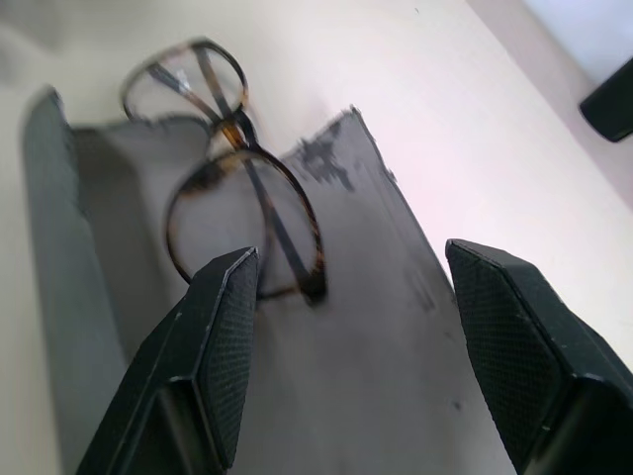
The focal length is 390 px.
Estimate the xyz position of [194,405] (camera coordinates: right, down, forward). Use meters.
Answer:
(-0.018, 0.026, 0.060)

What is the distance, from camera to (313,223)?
145 millimetres

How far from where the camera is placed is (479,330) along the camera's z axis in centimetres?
8.4

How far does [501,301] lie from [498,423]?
0.023m

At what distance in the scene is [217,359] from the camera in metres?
0.067

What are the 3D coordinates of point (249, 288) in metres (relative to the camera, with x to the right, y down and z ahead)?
(-0.014, 0.012, 0.090)

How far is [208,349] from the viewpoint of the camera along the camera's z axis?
0.207ft

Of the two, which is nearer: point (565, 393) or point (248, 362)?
point (565, 393)

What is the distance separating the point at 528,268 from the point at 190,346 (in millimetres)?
63

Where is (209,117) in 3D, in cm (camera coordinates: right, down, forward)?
(-4.3, -5.0, 16.4)

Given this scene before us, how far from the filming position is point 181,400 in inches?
2.31

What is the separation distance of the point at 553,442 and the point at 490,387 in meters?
0.017

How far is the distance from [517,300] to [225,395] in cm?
5.4

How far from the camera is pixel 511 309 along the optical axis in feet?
0.225

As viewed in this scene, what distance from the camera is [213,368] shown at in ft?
0.213

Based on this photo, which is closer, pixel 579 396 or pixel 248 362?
pixel 579 396

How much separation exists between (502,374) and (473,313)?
1.6 centimetres

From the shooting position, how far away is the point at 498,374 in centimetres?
7.5

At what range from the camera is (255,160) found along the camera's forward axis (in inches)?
6.03
